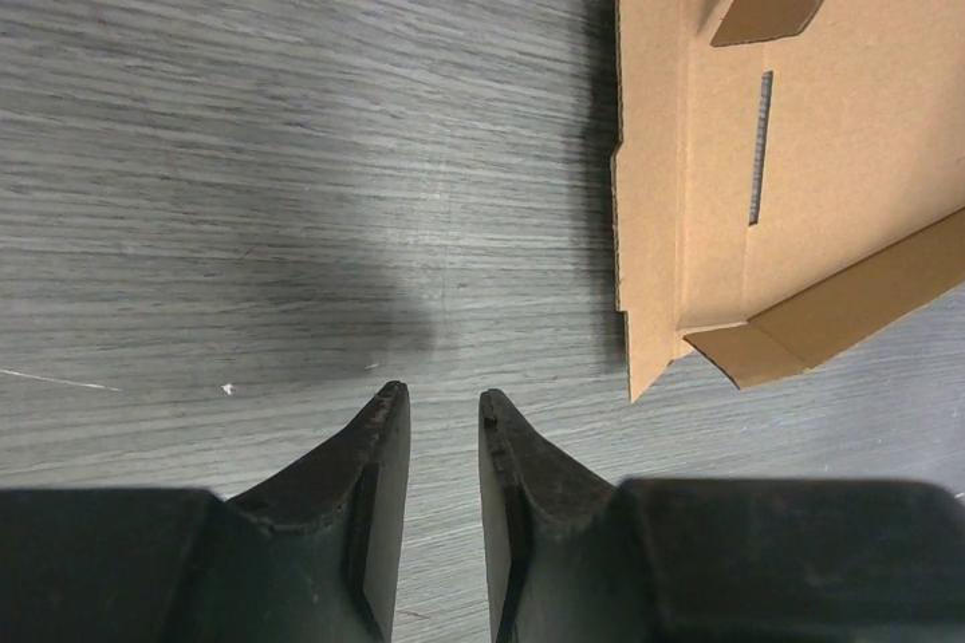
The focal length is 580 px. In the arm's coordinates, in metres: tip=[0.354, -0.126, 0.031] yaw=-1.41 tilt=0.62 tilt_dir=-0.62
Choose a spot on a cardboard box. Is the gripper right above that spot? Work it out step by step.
Cardboard box: at (815, 164)
Going straight down, the gripper lands at: (416, 367)
Offset right in the picture ≈ 0.146 m
Offset up in the picture ≈ 0.045 m
Picture right, in the arm's axes = (cos(yaw), sin(yaw)) = (cos(-1.41), sin(-1.41)) = (0.160, -0.987)
Picture up, in the arm's axes = (-sin(yaw), cos(yaw)) = (0.987, 0.160)
Move = offset right · picture right + offset up · picture up = 0.146 · (0.160, -0.987) + 0.045 · (0.987, 0.160) = (0.068, -0.137) m
New position = tip + move = (0.354, -0.126) + (0.068, -0.137) = (0.422, -0.263) m
Distance to move = √(0.068² + (-0.137)²) = 0.153 m
Lined up (within 0.02 m)? 0.153 ≥ 0.02, so no
